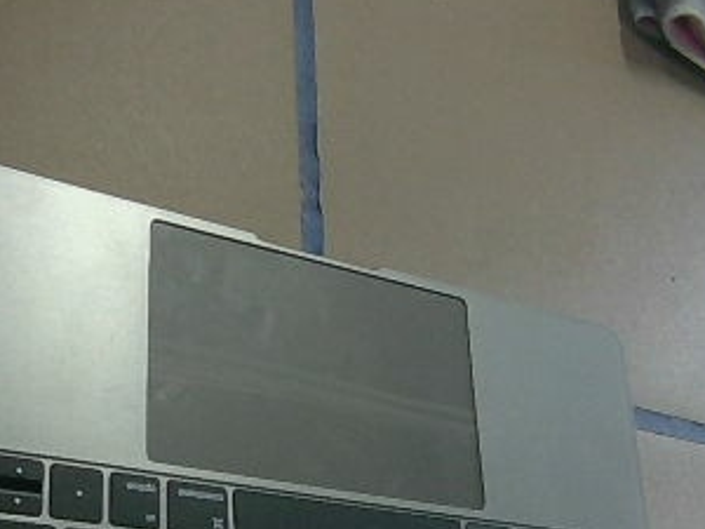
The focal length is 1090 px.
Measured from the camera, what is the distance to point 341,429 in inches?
14.89

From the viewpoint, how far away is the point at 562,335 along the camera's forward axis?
46.6cm

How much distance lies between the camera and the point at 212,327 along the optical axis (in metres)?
0.364

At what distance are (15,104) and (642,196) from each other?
314mm

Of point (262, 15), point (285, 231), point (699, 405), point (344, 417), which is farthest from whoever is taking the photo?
point (699, 405)

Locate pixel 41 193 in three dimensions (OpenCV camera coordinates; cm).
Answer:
(-9.9, -2.3, 34.5)

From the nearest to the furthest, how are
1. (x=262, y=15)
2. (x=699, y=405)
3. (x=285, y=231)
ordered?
(x=285, y=231) < (x=262, y=15) < (x=699, y=405)

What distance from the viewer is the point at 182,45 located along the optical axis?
16.47 inches

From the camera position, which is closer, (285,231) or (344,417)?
(344,417)

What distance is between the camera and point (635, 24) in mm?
605

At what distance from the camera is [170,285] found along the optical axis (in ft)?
1.182

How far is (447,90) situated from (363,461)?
191 millimetres

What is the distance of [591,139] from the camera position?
1.791ft

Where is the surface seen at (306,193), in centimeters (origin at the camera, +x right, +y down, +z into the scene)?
(-1.8, -2.7, 42.5)

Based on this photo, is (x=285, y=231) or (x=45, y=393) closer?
(x=45, y=393)

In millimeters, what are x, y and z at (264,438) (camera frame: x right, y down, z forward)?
(-29, 57, 357)

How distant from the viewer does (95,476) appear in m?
0.316

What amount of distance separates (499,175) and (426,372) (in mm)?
120

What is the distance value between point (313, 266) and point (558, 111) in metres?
0.190

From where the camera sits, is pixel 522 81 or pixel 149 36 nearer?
pixel 149 36

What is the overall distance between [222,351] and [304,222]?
0.076 meters

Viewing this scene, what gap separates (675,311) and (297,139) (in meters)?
0.209

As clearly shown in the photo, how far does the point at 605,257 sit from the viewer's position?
0.517 m
